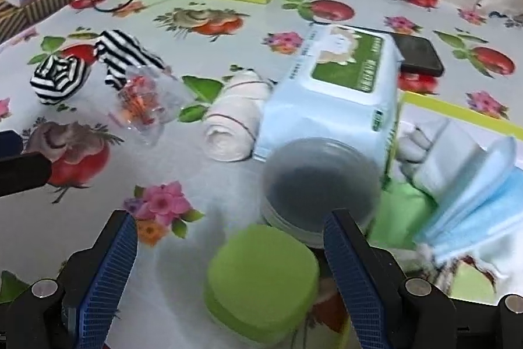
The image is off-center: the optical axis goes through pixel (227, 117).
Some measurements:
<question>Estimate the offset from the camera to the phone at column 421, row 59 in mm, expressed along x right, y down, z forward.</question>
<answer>(221, -73, 364)</answer>
